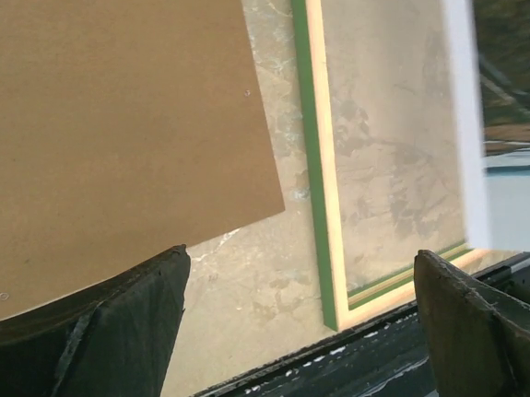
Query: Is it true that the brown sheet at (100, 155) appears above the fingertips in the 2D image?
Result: Yes.
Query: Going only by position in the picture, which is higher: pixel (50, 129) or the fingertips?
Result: In the picture, pixel (50, 129) appears higher than the fingertips.
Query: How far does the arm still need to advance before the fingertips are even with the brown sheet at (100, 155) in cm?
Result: Measured along the approach axis, the fingertips are short of the brown sheet by 9.5 cm.
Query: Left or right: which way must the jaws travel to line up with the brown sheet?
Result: From the hand's current position, the brown sheet is to the left.
